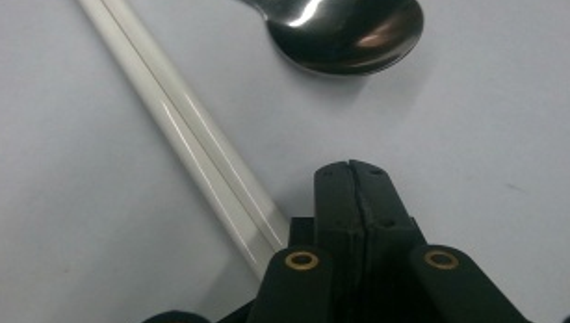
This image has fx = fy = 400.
Q: Quick one: depth of point 125,12? Tell me briefly.
A: Around 5.4 in.
Q: Out of point 349,188 and point 520,12, which one is the farther away? Tell me briefly.
A: Point 520,12 lies farther out.
Q: Could you estimate how far point 78,234 is from the camera? Tell me briefly.
A: 4.4 in or so.
Q: From where this photo was taken, how far away is point 561,258? Tell me briefly.
A: That's 4.5 in.
Q: What's the camera's distance to point 433,78? Tell me briefly.
A: The depth is 5.3 in.
Q: From the camera's point of view, is point 349,151 more than 10 in away?
A: No
